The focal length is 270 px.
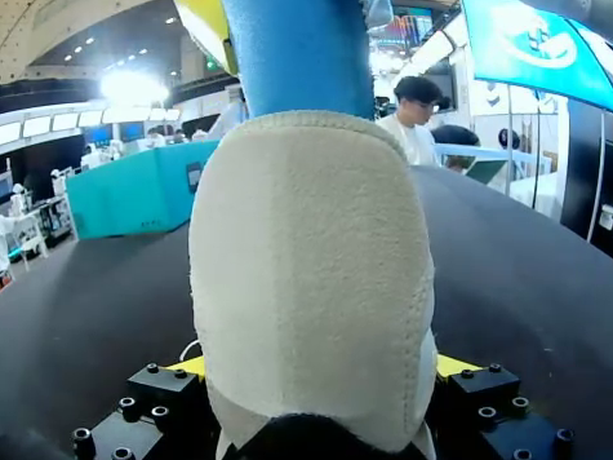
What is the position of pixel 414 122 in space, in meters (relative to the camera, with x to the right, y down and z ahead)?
(0.535, -0.554, 1.228)

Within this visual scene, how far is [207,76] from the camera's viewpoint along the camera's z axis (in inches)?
202.51

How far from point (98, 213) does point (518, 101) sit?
165.25 inches

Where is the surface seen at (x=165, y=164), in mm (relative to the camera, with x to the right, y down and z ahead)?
(-229, -108, 395)

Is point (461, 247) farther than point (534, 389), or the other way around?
point (461, 247)

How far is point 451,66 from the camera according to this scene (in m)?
4.05

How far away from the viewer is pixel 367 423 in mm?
49

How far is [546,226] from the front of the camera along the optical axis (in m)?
0.30

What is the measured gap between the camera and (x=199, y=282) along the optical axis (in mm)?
62

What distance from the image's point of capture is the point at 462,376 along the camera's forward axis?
6.5 cm

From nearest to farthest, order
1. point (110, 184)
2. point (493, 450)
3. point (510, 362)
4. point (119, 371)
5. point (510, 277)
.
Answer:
1. point (493, 450)
2. point (510, 362)
3. point (119, 371)
4. point (510, 277)
5. point (110, 184)

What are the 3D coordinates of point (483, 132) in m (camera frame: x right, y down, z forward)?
(2.739, -1.602, 3.457)

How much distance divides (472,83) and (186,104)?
5.61m

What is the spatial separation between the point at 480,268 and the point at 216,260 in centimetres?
24.6

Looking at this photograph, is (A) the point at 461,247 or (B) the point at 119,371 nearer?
(B) the point at 119,371

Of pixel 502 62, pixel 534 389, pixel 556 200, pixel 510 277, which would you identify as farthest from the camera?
pixel 556 200

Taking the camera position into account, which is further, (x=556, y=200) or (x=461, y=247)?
(x=556, y=200)

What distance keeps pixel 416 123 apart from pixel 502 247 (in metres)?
1.19

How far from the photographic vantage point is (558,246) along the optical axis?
0.24m

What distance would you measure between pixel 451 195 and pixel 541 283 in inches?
13.11

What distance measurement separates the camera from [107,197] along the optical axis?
40.6 cm

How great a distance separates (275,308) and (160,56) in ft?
23.64

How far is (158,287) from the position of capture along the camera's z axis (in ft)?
0.80
